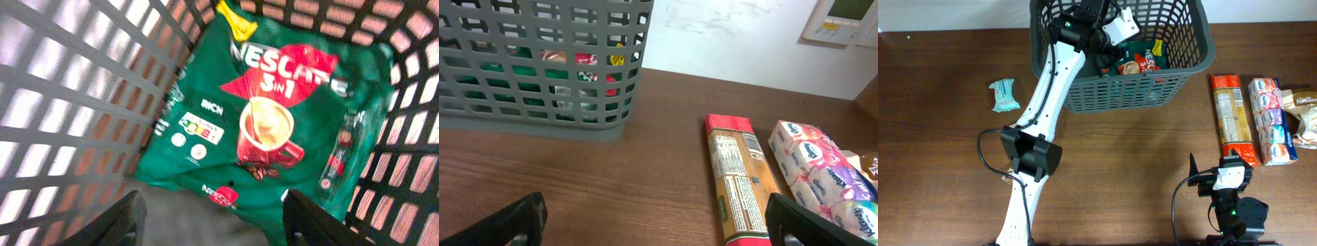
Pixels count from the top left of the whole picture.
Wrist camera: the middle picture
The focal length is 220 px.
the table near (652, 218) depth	25.9 centimetres
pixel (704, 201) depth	28.8 centimetres
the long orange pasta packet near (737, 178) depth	28.3 centimetres
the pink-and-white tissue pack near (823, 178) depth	27.5 centimetres
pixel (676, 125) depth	41.3 centimetres
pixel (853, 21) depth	50.3 centimetres
